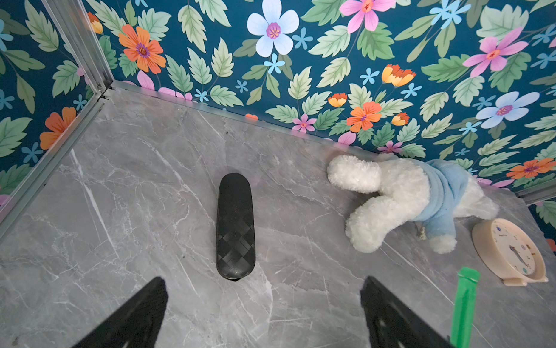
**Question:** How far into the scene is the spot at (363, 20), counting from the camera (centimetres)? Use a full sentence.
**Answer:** The range from the camera to the spot at (363, 20) is 32.3 centimetres.

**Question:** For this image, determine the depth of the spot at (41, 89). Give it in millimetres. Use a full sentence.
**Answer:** In camera coordinates, the spot at (41, 89) has a depth of 319 millimetres.

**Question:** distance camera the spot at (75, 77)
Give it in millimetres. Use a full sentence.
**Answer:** The spot at (75, 77) has a depth from the camera of 366 millimetres.

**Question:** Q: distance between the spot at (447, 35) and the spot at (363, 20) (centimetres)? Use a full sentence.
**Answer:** From the spot at (447, 35) to the spot at (363, 20) it is 13.7 centimetres.

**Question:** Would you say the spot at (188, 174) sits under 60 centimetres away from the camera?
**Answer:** Yes

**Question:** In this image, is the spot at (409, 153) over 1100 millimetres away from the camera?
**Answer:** No

